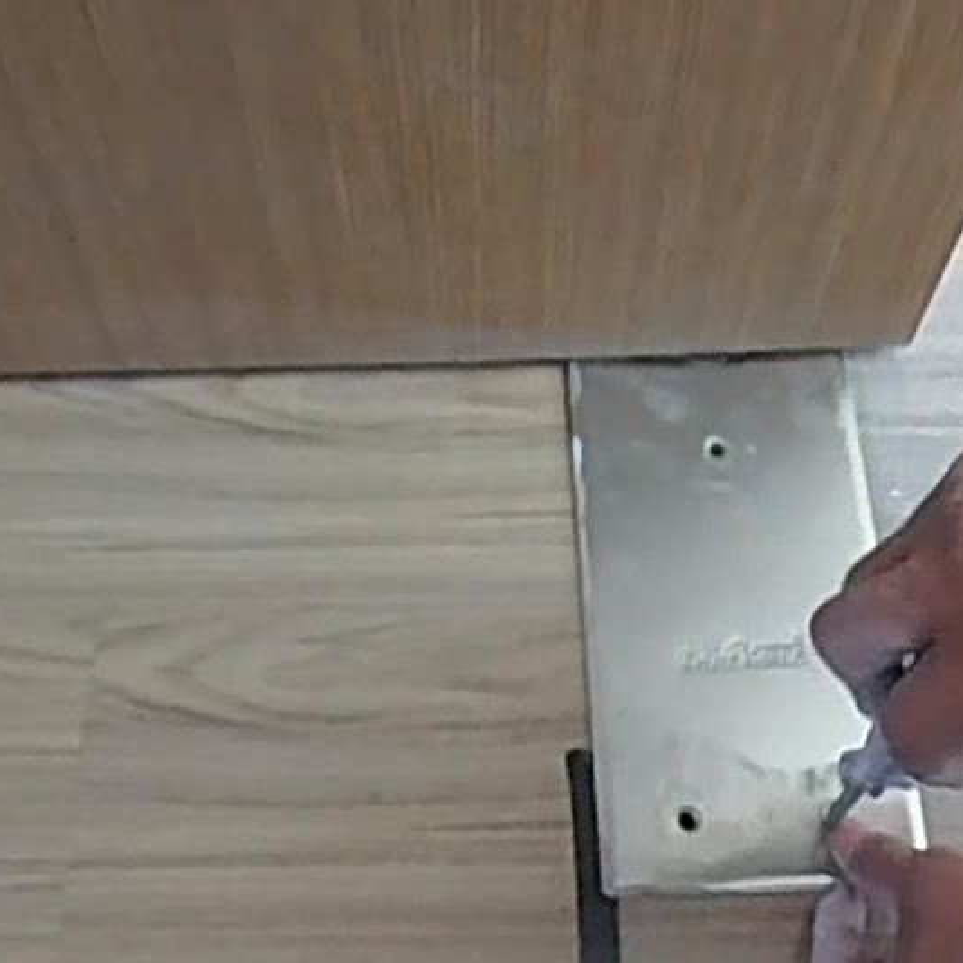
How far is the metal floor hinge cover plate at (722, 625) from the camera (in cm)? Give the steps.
Edge pixels: (715, 360), (743, 891)
Real size ≈ 22.6 cm
Apparent size = √((743 − 715)² + (891 − 360)²) = 532 px
Focal length ≈ 1430 px
Depth = focal length × real size / apparent size = 1430 × 22.6 / 532 = 60.7 cm
